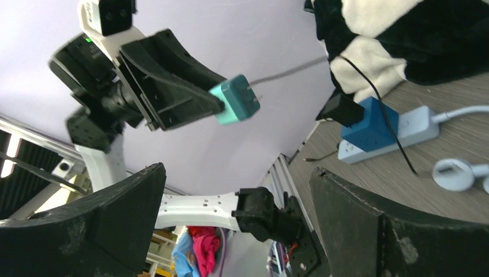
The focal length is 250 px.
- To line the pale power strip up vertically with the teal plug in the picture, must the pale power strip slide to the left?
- yes
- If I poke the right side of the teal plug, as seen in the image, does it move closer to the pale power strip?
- no
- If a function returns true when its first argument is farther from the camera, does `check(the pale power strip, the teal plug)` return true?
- yes
